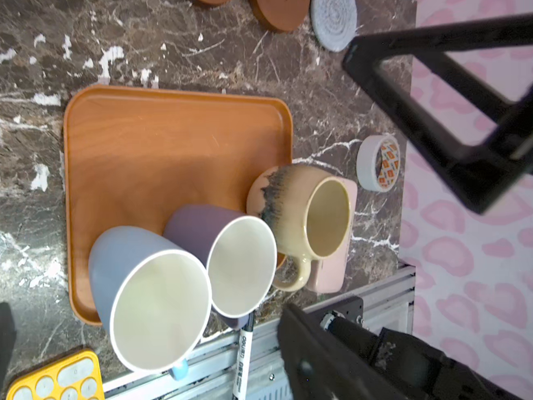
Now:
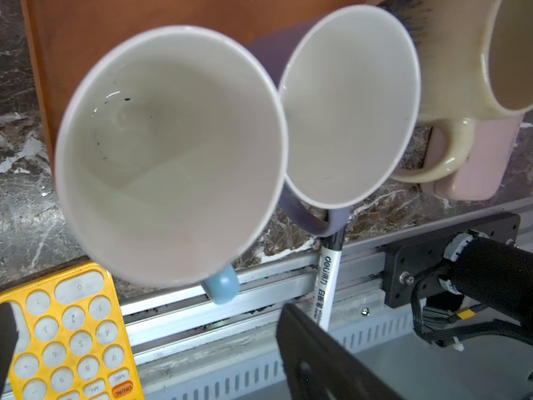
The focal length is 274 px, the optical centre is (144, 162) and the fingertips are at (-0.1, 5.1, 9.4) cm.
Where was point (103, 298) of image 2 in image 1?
[91, 379]
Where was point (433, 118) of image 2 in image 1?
[291, 254]
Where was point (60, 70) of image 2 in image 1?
[81, 220]
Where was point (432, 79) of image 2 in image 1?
[286, 237]
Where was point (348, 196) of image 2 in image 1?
[244, 310]
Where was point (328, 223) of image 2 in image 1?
[237, 322]
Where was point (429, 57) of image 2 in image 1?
[283, 227]
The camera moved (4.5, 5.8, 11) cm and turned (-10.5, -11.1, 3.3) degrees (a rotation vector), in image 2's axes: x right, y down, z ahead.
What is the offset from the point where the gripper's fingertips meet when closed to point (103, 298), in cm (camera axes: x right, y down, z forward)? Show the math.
In image 1: (91, 379)
Lens distortion: small
Without the rotation = (91, 379) rotated by (10.5, 11.1, -3.3) degrees = (157, 306)
Shift in x = 157 - 103 = 54 px
Pixels from centre = 157 - 144 = 13 px
Depth = (focal length * move right - pixels from centre * move ahead) / shift = (274 * 4.5 - 13 * 11) / 54 = (1233 - 143) / 54 = 1090 / 54 = 20.2 cm
Right of the camera: about -3.0 cm
Down from the camera: about 9.3 cm
From the fingertips = (right, down, depth) - fingertips = (-3.0, 9.3, 20.2) - (-0.1, 5.1, 9.4) = (-2.9, 4.2, 10.8) cm
Is that point where the fingertips would close? no
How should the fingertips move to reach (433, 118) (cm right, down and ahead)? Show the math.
In image 1: (291, 254)
Lens distortion: small, but non-square pixels can throw off triangulation
Estimated depth: about 16.8 cm
Right of the camera: about 17.8 cm
Down from the camera: about -2.5 cm
From the fingertips = (right, down, depth) - fingertips = (17.8, -2.5, 16.8) - (-0.1, 5.1, 9.4) = (17.9, -7.6, 7.4) cm
Is that point where the fingertips would close? no
